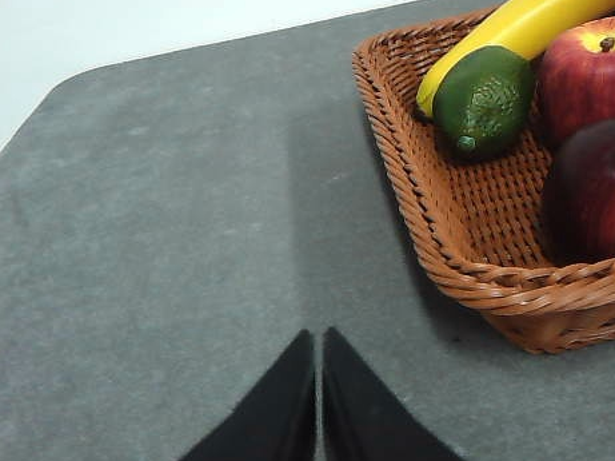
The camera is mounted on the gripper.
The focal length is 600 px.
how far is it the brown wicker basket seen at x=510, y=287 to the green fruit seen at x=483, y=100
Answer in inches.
I get 6.3 in.
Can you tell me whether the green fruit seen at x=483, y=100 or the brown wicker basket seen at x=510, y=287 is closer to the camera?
The closer one is the brown wicker basket.
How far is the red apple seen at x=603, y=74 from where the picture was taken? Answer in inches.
The camera is 11.8 in from the red apple seen at x=603, y=74.
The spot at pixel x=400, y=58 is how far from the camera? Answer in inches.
17.2 in or so.
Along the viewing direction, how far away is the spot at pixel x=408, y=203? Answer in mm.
Depth: 261 mm.
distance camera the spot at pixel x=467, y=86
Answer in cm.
Somewhere near 34.1 cm.
